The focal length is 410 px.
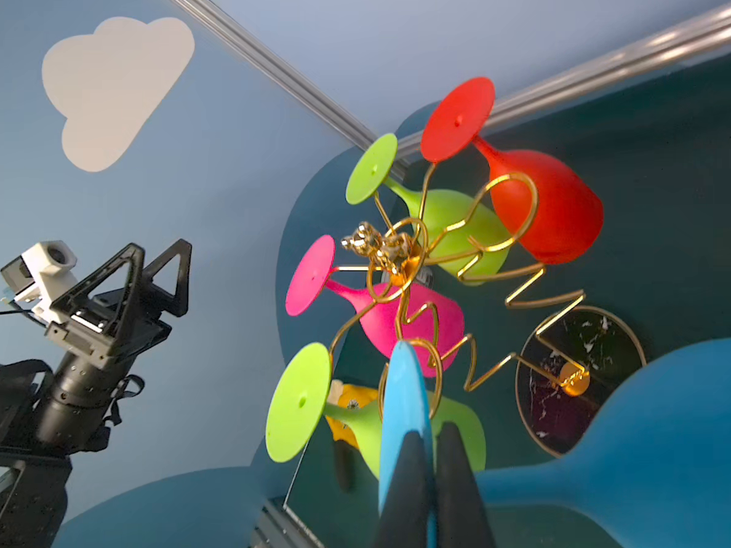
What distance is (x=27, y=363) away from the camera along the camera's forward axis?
442 millimetres

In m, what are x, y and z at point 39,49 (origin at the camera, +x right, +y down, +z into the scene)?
(-0.511, -0.338, 0.695)

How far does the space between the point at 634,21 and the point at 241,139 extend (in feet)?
2.346

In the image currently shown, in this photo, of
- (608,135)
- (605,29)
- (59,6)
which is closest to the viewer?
(605,29)

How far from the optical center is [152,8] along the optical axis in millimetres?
765

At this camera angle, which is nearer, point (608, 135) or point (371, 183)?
point (371, 183)

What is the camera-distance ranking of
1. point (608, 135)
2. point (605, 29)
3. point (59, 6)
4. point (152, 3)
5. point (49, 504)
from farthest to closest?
point (152, 3) → point (59, 6) → point (608, 135) → point (605, 29) → point (49, 504)

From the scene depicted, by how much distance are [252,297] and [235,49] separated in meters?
0.468

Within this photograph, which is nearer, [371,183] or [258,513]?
[371,183]

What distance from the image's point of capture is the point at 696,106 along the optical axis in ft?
1.476

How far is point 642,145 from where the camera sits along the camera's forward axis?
49.6cm

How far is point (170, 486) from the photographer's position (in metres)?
0.824

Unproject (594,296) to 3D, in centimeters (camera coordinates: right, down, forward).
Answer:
(28.1, 2.5, 48.2)

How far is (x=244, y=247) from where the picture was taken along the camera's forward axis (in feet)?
2.851

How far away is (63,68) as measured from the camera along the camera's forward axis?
2.335ft

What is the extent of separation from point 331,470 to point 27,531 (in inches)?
16.70

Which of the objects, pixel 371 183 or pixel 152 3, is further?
pixel 152 3

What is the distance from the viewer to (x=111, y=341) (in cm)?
41.1

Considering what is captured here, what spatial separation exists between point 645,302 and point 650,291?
0.014 meters

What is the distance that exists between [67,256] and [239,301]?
0.414m

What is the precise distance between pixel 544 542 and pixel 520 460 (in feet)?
0.244

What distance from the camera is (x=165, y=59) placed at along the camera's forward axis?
0.782 metres

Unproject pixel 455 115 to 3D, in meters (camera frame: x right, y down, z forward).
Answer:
(0.073, -0.121, 0.315)
